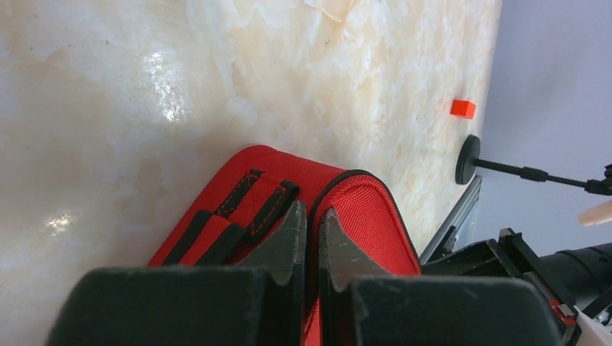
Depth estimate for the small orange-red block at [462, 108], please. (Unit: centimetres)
From where the picture was taken, the small orange-red block at [462, 108] is about 52.2 cm away.
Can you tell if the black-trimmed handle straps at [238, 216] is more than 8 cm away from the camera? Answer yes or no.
yes
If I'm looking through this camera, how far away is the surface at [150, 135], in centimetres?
Along the camera's viewing axis, the surface at [150, 135] is 16.2 cm out.
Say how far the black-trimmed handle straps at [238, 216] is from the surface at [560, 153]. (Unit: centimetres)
The 3D distance between the black-trimmed handle straps at [238, 216] and the surface at [560, 153] comes to 83.6 cm.
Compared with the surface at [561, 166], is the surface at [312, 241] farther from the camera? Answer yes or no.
no
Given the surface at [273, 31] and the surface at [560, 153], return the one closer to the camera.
Looking at the surface at [273, 31] and the surface at [560, 153], what sits nearer the lens is the surface at [273, 31].
